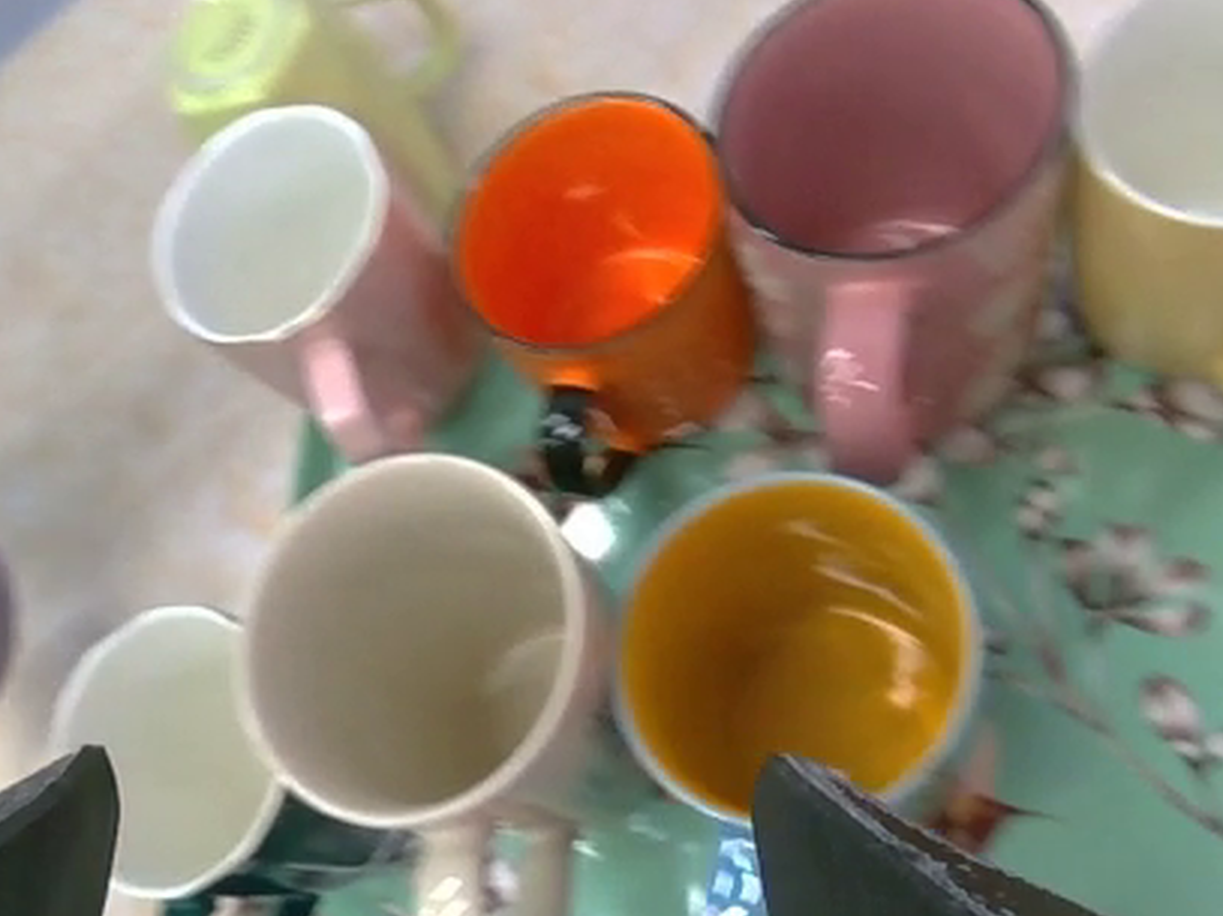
<question>How much jaw opening does the pink mug seen at (x=295, y=259) require?
A) 7.2 cm
B) 14.3 cm
C) 3.7 cm
D) 28.2 cm</question>
<answer>A</answer>
<question>What would you say the width of the cream mug seen at (x=428, y=629) is?
A) 8.0 cm
B) 14.2 cm</question>
<answer>A</answer>
<question>Compare the depth of the pink mug seen at (x=295, y=259) and the green floral tray seen at (x=1203, y=740). Which is farther?
A) the green floral tray
B) the pink mug</question>
<answer>B</answer>
<question>Quick question, how long is the pink mug seen at (x=295, y=259)?
A) 12.1 cm
B) 24.1 cm</question>
<answer>A</answer>
<question>what is distance of the cream mug seen at (x=428, y=629) to the camera
A) 35.8 cm
B) 58.1 cm</question>
<answer>A</answer>
